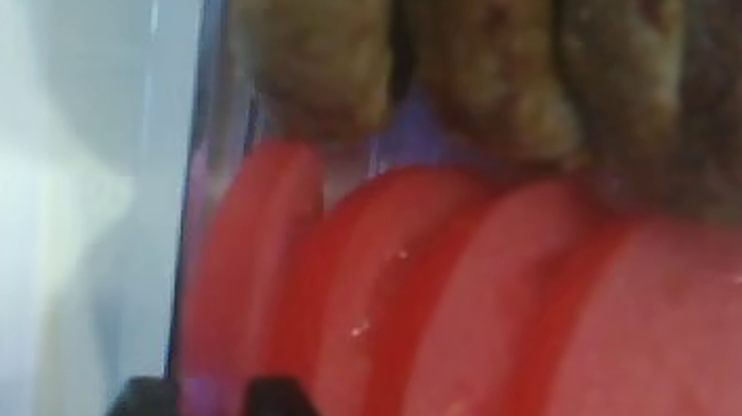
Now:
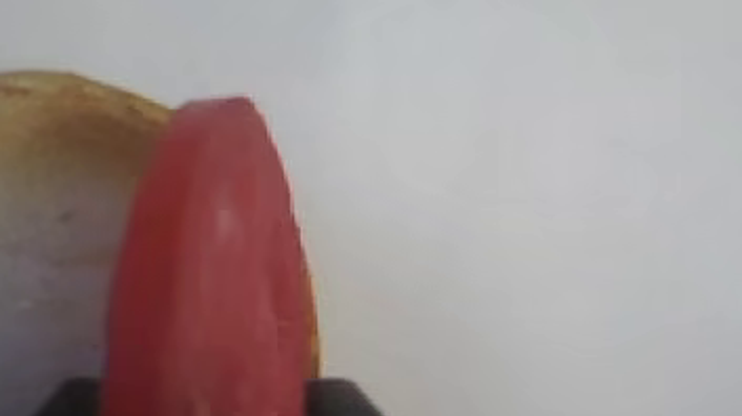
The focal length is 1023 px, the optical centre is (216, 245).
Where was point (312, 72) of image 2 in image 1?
out of view
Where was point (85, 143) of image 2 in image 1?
out of view
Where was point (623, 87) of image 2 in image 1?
out of view
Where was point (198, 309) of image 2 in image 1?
moved
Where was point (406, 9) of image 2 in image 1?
out of view
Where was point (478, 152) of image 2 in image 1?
out of view
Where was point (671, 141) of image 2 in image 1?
out of view
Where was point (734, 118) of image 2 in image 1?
out of view
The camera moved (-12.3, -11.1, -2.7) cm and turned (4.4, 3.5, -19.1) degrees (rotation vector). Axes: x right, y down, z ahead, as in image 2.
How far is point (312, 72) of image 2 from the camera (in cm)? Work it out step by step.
In image 1: out of view, so can't triangulate
Estimated depth: about 18.8 cm
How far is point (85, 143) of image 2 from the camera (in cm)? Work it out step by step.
In image 1: out of view, so can't triangulate
Estimated depth: about 16.5 cm
